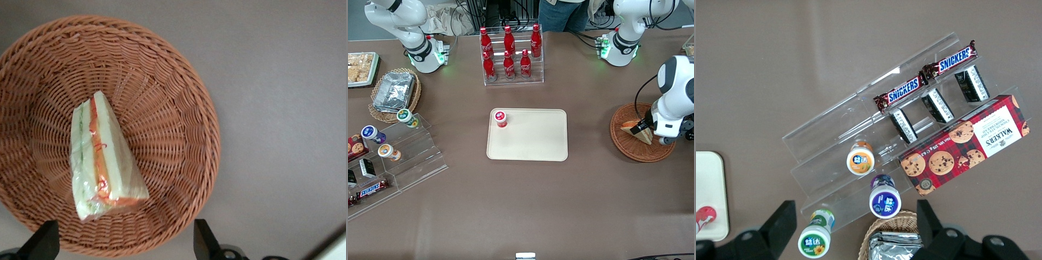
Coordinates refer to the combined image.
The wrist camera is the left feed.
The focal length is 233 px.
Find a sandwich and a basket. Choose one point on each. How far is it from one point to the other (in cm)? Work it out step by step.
Sandwich: at (104, 158), depth ≈ 22.6 cm
Basket: at (185, 96), depth ≈ 26.5 cm
Offset across the image ≈ 10.8 cm
Depth offset = 26.5 - 22.6 = 3.9 cm
Straight-line distance = √(offset across the image² + depth offset²) = √(10.8² + 3.9²) = 11.5 cm
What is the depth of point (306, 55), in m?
0.275
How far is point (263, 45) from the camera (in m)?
0.277
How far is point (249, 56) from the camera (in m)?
0.282
